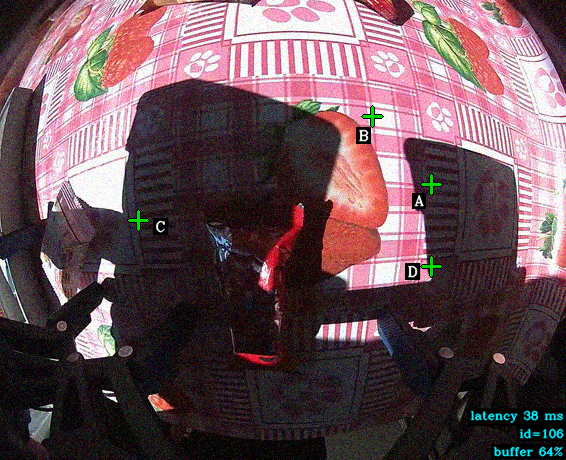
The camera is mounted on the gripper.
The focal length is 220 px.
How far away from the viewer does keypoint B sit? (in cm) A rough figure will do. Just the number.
9
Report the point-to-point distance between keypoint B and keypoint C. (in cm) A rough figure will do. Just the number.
13
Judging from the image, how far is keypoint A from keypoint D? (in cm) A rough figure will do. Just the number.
5
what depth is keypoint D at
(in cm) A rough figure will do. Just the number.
11
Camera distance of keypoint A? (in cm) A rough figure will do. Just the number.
9
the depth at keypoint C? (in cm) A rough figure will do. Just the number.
10
